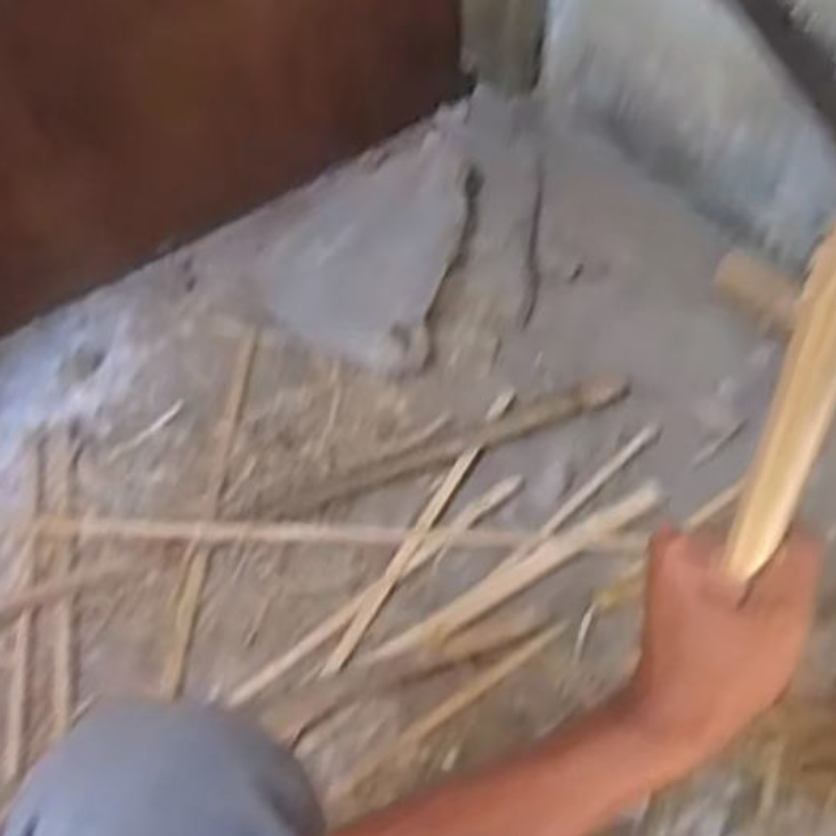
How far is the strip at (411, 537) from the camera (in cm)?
104.9
